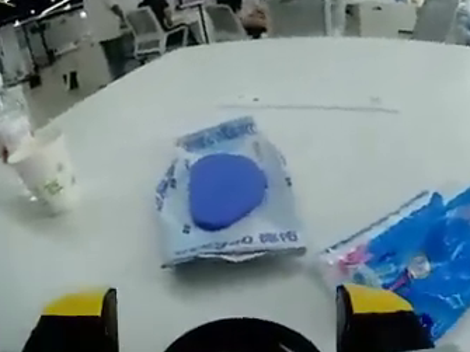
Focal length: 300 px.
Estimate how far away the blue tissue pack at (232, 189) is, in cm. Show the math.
Physical size ≈ 12.9 cm
Edge pixels: (156, 200), (290, 182)
Size in pixels = sqrt((290 - 156)^2 + (200 - 182)^2) = 135 px
Depth = focal length * physical size / size in pixels = 300 * 12.9 / 135 = 28.7 cm
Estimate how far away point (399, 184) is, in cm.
25.0
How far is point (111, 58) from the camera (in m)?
3.42
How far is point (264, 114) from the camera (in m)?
0.43
